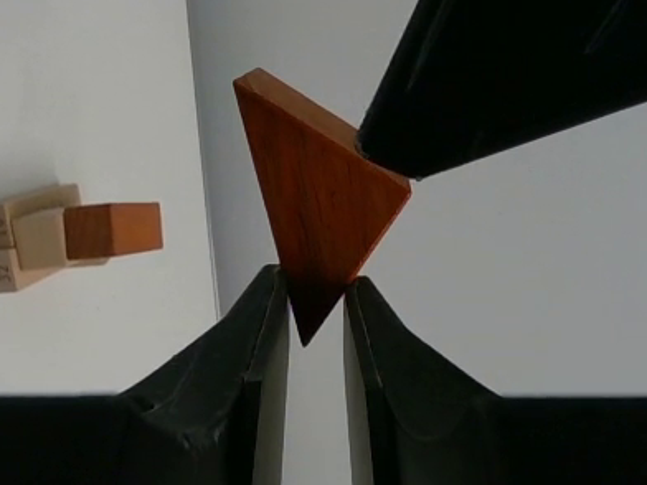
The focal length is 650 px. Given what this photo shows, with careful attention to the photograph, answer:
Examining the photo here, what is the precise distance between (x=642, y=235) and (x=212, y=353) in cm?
66.7

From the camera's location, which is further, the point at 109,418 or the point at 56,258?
the point at 56,258

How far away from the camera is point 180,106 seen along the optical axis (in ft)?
2.064

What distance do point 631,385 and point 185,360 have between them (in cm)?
69.5

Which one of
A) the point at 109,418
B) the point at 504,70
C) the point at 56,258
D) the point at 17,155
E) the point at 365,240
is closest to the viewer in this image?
the point at 109,418

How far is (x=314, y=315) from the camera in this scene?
141 mm

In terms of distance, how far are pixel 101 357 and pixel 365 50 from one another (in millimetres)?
425

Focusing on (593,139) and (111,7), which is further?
(593,139)

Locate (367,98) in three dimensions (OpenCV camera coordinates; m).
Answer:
(0.048, -0.159, 0.702)

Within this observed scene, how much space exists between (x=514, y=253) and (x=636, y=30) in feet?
2.076

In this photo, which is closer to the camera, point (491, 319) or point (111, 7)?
point (111, 7)

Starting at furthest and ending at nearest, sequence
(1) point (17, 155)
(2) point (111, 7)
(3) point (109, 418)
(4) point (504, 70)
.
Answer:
(2) point (111, 7) > (1) point (17, 155) > (4) point (504, 70) > (3) point (109, 418)

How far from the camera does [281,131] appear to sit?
0.126 m

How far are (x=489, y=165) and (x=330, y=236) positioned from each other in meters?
0.588

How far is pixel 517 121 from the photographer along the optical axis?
9.3cm

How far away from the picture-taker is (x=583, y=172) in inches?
26.42

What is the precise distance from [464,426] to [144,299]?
20.37 inches

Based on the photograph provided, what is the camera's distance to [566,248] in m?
0.683

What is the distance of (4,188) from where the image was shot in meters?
0.374

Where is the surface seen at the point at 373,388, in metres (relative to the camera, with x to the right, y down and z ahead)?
(0.006, 0.018, 0.083)

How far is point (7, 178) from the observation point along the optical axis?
0.377 metres

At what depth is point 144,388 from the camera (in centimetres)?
8.3

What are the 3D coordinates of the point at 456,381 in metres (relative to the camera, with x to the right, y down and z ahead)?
(0.017, 0.018, 0.085)
